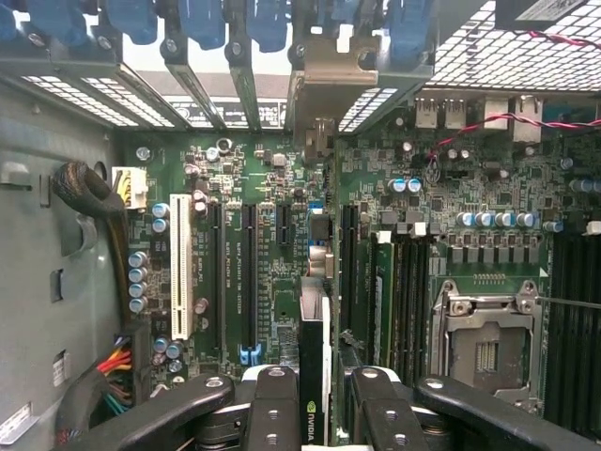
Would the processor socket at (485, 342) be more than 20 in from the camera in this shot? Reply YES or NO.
NO
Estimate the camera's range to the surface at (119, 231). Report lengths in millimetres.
about 214 mm
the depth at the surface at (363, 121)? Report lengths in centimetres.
about 19.1 cm
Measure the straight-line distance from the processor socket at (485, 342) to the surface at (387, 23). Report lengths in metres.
about 0.212 m
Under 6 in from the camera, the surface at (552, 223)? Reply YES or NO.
NO
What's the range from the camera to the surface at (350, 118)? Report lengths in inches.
about 7.2 in
